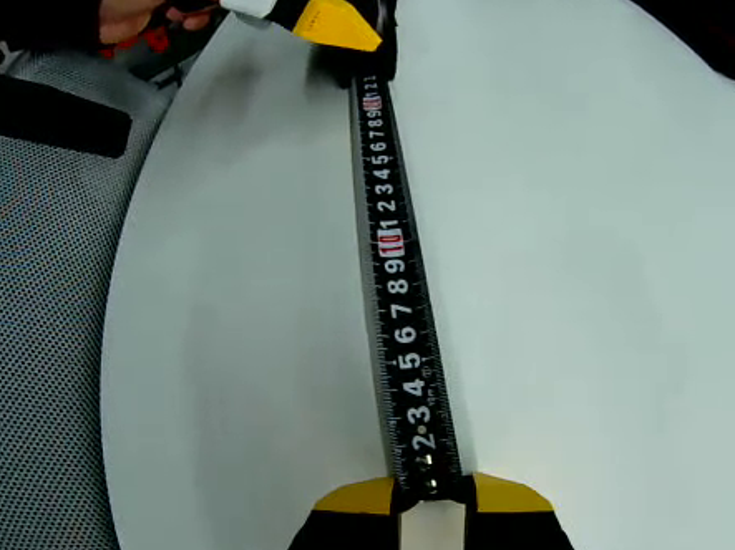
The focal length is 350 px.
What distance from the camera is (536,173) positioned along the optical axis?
162 mm

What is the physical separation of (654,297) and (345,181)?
0.167 m

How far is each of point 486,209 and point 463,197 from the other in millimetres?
13

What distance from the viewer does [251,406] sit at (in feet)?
0.467

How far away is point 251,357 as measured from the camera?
0.152 meters

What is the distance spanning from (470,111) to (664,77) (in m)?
0.203

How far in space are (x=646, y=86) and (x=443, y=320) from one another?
25.1cm

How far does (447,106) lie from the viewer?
19.0 cm

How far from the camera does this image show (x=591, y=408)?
0.115 metres

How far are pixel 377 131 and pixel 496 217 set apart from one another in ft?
0.249

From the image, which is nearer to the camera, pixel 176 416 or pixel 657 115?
pixel 176 416

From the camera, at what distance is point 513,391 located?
0.410ft

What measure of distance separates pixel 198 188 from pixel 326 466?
0.584ft

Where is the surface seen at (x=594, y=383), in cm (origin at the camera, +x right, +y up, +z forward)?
(9.3, -4.5, 11.9)

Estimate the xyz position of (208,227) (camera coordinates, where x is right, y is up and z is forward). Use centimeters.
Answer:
(-9.2, 2.8, 18.7)

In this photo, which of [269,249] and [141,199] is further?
[141,199]

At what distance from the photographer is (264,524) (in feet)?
0.397

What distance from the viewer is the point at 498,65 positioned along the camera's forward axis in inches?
7.98

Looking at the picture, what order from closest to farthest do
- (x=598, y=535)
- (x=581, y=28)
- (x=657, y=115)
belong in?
(x=598, y=535) → (x=657, y=115) → (x=581, y=28)

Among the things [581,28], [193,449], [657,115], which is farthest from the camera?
[581,28]

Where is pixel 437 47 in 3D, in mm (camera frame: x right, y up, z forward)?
(43, 172, 220)

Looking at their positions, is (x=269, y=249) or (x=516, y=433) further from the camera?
(x=269, y=249)

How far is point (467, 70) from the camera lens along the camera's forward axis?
0.668 feet
